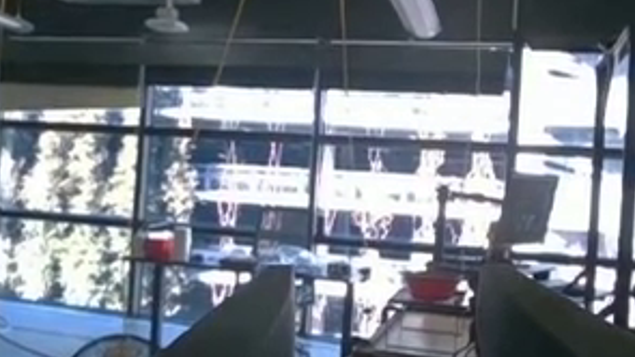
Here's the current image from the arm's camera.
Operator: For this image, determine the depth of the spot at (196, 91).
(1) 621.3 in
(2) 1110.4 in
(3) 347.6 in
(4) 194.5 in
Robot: 4
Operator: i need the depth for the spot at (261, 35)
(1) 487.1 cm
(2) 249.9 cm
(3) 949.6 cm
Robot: 1
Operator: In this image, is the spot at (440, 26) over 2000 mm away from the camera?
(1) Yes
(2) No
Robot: 1
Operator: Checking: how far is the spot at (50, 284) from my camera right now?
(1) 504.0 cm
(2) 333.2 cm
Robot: 1
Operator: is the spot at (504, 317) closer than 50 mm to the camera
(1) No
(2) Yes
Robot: 1
